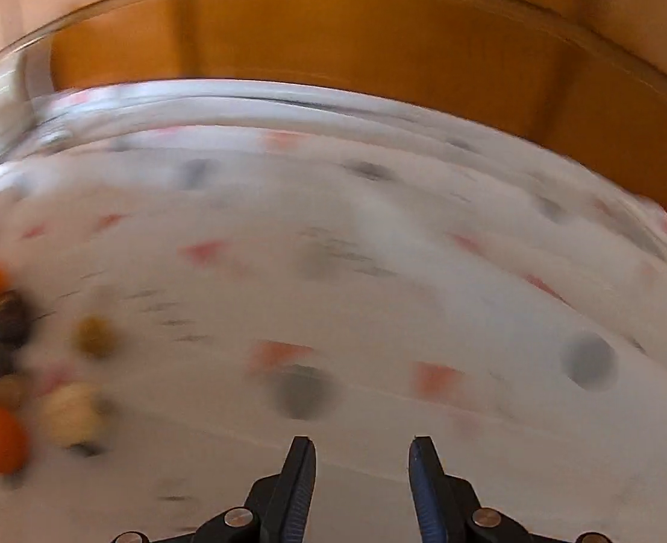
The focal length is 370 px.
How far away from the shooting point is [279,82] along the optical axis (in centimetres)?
35.6

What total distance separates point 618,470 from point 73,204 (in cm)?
45.7

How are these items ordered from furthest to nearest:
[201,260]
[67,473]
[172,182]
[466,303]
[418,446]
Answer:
[172,182] > [201,260] > [466,303] > [67,473] > [418,446]

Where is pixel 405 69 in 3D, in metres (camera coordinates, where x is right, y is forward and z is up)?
(0.064, 0.319, 0.201)

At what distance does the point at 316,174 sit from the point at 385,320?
0.126 m

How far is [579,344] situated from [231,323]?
197mm

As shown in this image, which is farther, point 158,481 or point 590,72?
point 590,72

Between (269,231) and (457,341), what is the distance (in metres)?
0.142

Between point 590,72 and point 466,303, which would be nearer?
point 466,303

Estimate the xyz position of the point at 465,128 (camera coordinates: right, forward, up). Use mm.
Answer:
(123, 328, 145)

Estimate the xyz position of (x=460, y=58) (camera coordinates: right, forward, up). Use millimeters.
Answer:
(110, 293, 206)

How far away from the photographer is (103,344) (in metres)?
0.177

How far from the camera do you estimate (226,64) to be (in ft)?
1.194

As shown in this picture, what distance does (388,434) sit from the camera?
0.539ft

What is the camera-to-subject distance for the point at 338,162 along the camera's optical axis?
0.269 m

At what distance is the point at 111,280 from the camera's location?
22.3cm

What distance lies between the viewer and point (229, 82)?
359 millimetres

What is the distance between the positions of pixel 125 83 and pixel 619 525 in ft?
2.133

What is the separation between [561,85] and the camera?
0.883 ft

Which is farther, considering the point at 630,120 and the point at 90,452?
the point at 630,120

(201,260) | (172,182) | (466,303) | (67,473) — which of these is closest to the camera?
(67,473)

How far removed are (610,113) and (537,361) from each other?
10.63 inches

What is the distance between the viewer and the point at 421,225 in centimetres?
23.3
